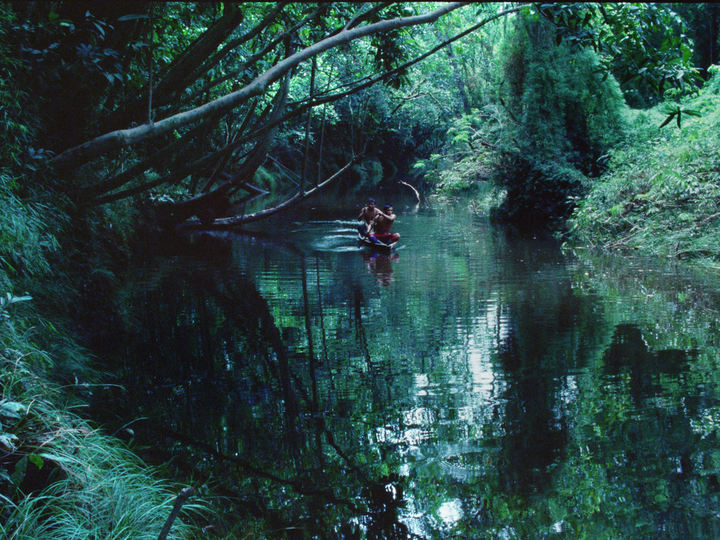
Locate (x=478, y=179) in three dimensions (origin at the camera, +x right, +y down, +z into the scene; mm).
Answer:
(4657, -3566, 23850)

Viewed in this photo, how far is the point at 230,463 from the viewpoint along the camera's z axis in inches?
159

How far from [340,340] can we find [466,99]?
2354 cm

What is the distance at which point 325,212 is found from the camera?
2445cm

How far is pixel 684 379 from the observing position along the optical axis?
5499 millimetres

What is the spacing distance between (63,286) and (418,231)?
13.6 m

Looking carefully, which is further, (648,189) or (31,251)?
(648,189)

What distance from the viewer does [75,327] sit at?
6394 millimetres

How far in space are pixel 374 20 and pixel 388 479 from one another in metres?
6.23

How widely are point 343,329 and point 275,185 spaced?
25.7m

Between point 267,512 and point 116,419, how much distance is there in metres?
1.83

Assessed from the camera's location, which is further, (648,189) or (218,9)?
(648,189)

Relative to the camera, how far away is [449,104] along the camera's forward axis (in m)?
29.7

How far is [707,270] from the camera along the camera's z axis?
10.5 meters

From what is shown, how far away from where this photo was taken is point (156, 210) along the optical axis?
14.9 meters

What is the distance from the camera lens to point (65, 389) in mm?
4819

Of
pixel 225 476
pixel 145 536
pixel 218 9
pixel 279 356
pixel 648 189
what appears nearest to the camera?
pixel 145 536

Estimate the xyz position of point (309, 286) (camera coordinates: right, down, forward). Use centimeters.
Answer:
(-86, 29, 1015)

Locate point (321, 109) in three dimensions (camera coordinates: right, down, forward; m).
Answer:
(-1.56, -6.49, 24.08)

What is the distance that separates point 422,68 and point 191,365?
13.3m

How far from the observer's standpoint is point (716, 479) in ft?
12.3

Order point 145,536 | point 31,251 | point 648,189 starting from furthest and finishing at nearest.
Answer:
1. point 648,189
2. point 31,251
3. point 145,536

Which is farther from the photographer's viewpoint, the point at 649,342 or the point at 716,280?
the point at 716,280
